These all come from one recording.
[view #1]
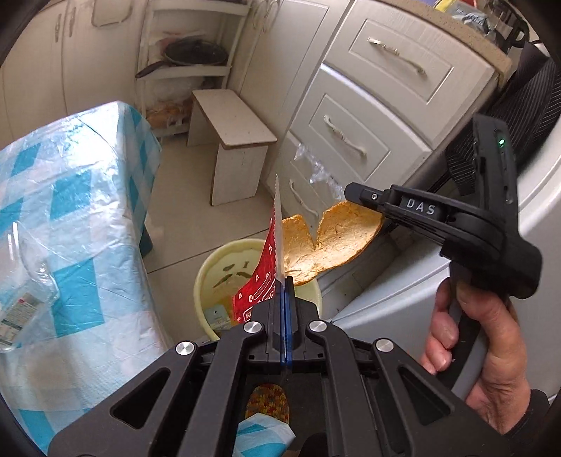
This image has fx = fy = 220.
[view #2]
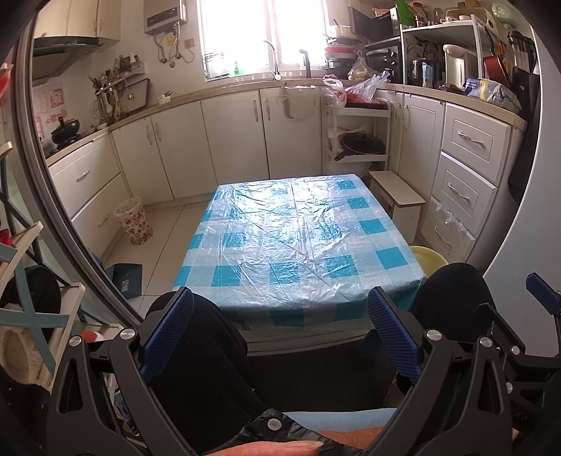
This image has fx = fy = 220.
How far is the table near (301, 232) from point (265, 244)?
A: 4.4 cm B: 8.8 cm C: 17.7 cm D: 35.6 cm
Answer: B: 8.8 cm
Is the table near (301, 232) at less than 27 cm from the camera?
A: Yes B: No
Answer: B: No
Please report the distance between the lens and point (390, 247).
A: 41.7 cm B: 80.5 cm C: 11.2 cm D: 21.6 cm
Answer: A: 41.7 cm
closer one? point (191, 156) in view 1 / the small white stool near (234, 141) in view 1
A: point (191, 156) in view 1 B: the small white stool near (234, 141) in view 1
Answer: B: the small white stool near (234, 141) in view 1
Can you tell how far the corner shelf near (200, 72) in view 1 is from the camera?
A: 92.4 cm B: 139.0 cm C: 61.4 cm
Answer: C: 61.4 cm
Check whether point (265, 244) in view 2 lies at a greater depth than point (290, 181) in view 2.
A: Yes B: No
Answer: B: No
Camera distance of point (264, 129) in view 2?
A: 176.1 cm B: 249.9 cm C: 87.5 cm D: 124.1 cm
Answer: D: 124.1 cm
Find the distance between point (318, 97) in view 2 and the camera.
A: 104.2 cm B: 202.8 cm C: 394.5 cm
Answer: A: 104.2 cm
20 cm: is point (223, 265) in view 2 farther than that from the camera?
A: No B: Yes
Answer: B: Yes
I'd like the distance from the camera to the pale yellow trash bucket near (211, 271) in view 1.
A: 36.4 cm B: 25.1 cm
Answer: A: 36.4 cm
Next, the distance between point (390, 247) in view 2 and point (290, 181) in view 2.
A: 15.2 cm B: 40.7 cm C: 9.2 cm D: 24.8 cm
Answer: B: 40.7 cm
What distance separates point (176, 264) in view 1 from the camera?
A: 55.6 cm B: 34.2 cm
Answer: A: 55.6 cm
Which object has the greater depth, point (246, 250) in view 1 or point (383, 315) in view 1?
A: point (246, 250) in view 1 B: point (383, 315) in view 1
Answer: A: point (246, 250) in view 1
